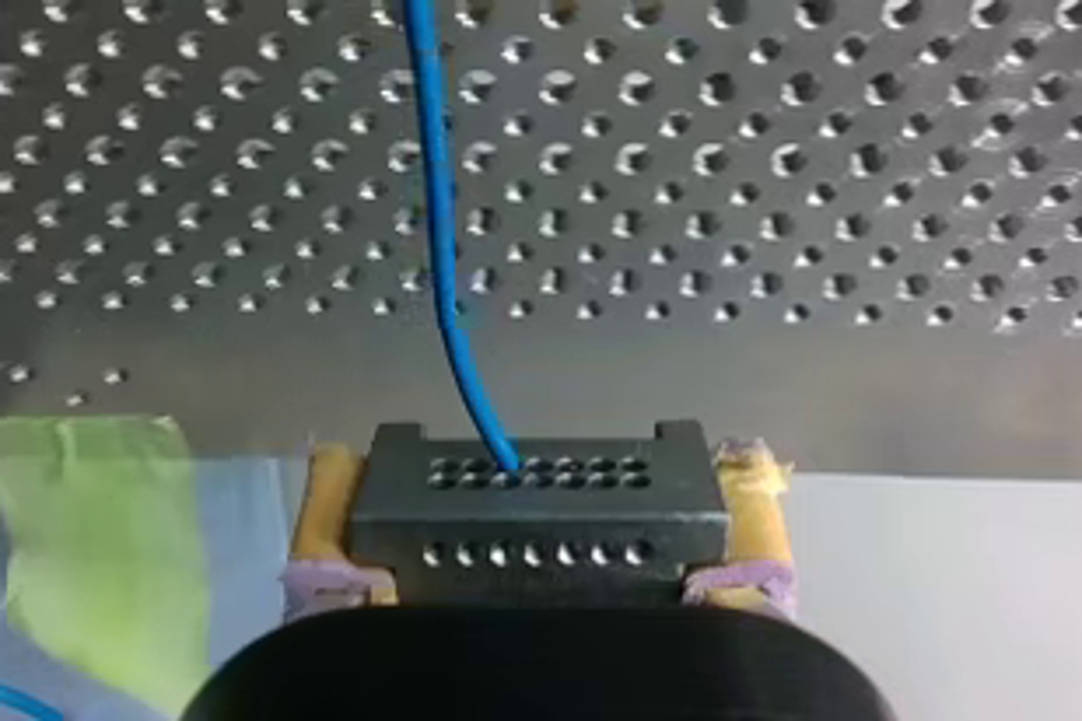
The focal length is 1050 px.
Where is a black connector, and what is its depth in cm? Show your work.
Pixel: (537, 519)
Opposite edges: (351, 511), (723, 511)
Size in pixels = 723 - 351 = 372 px
True size ≈ 3.9 cm
Depth = focal length * true size / size in pixels = 1050 * 3.9 / 372 = 11.0 cm
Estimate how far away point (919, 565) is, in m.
0.373
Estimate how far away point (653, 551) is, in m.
0.112
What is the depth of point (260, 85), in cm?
26.6
